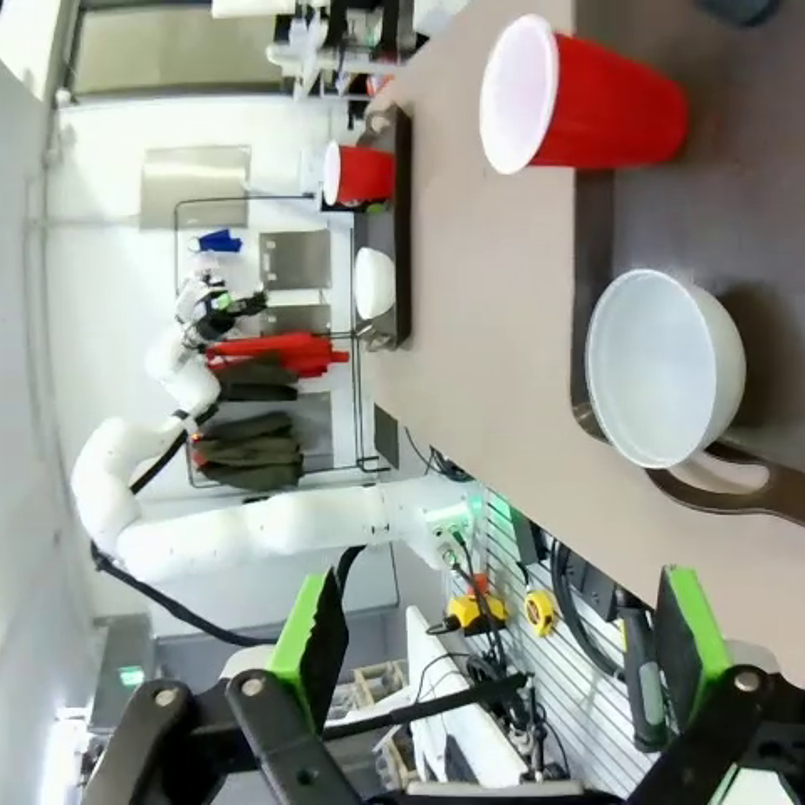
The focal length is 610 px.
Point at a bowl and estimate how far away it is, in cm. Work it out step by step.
Position in the image: (668, 368)
Opposite edges: (664, 274), (664, 468)
Apparent size = 468 - 274 = 194 px
Physical size ~ 11.2 cm
Depth = focal length * physical size / apparent size = 610 * 11.2 / 194 = 35.2 cm
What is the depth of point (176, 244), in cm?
348.4
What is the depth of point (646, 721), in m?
0.603
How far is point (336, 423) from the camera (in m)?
4.098
